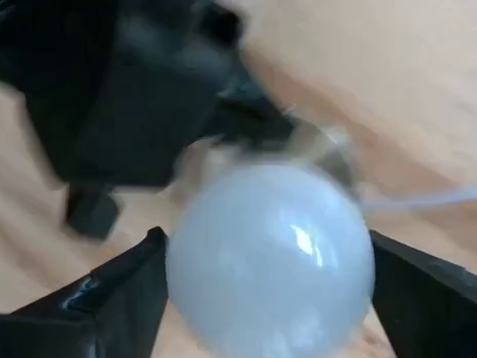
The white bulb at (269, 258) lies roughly 2.7 centimeters from the fingertips.
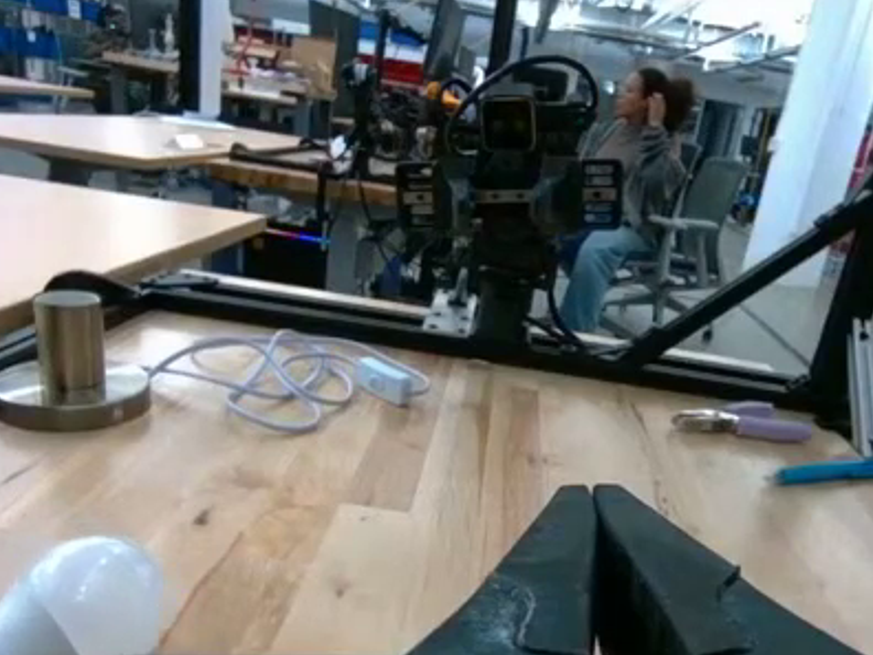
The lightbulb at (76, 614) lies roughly 24.5 centimeters from the fingertips.
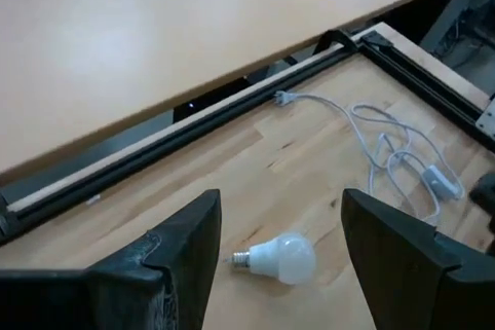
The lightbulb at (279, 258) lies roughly 29.1 centimeters from the fingertips.
